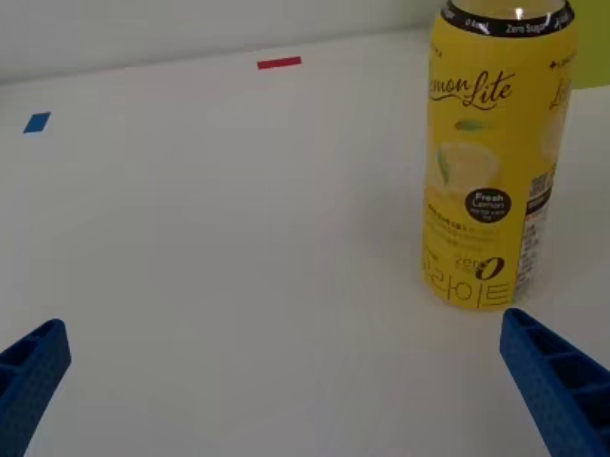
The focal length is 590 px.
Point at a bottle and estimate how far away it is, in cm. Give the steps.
Pixel: (500, 67)
Endpoints: (429, 96), (565, 108)
Size in the image = sqrt((565 - 429)^2 + (108 - 96)^2) = 137 px
True size: about 5.9 cm
Distance = focal length * true size / size in the image = 590 * 5.9 / 137 = 25.4 cm
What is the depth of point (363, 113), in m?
0.52
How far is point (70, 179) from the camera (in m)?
0.49
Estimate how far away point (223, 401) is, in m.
0.29
